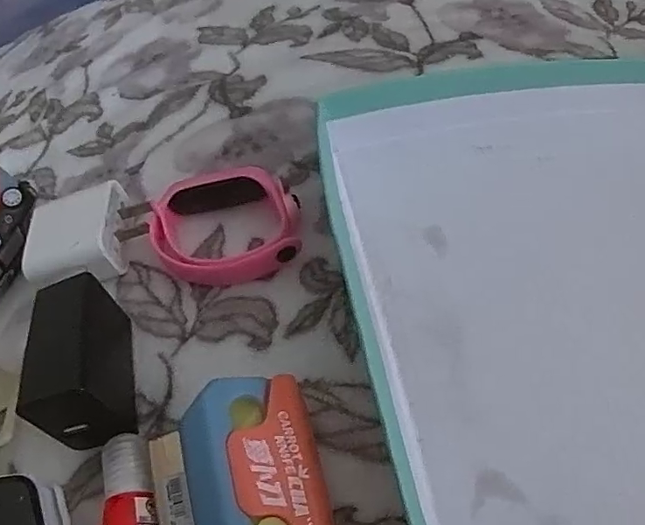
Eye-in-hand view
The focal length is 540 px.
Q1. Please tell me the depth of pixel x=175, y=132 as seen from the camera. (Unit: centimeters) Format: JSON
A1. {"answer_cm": 27}

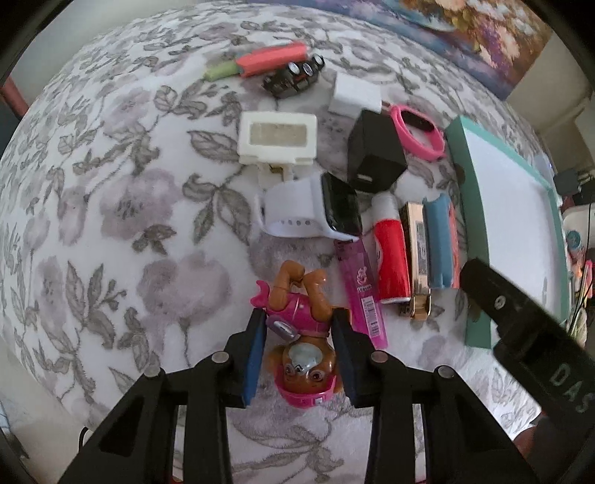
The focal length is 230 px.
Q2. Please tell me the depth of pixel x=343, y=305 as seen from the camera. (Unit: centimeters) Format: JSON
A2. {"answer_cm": 14}

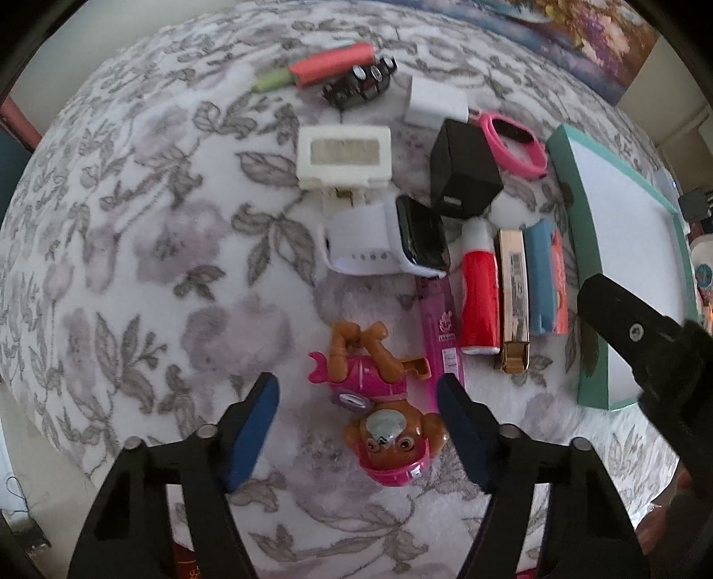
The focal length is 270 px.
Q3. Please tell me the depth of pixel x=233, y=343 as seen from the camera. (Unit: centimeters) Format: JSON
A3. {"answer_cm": 13}

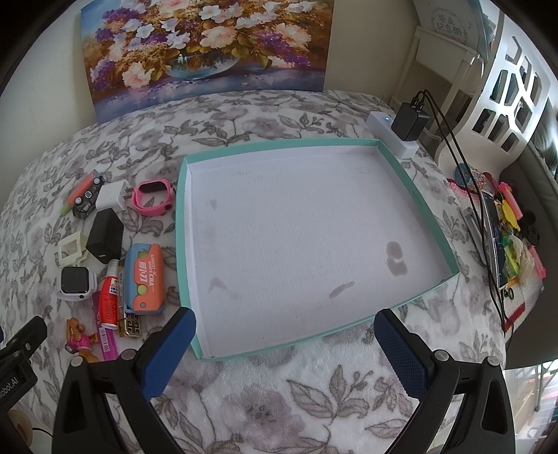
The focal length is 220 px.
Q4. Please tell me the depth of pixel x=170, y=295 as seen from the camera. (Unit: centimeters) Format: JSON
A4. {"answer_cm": 18}

